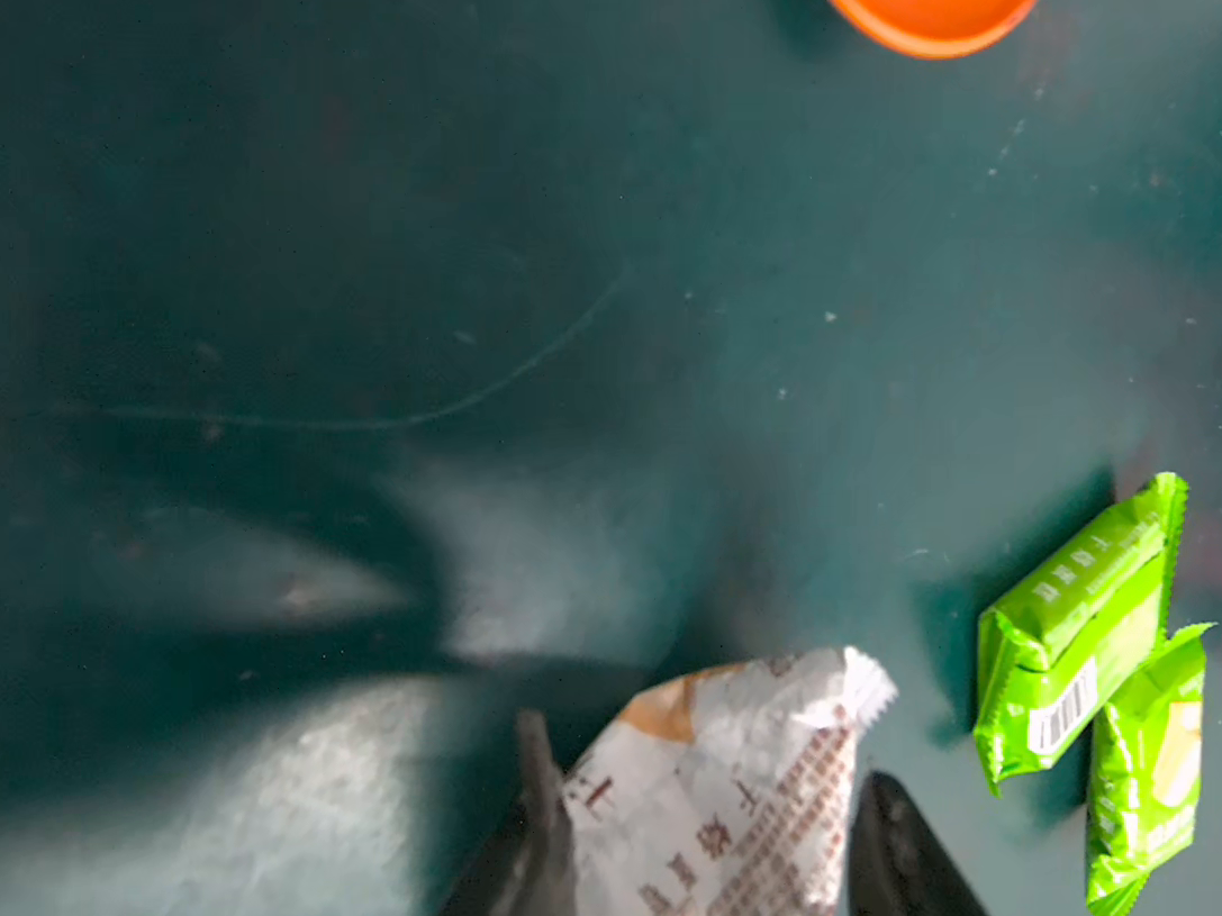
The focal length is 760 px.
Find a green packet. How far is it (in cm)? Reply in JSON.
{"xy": [1069, 631], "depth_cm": 18.0}
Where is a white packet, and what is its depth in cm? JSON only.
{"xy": [709, 790], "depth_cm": 10.8}
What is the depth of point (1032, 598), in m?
0.181
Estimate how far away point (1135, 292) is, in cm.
18.8
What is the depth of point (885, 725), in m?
0.171
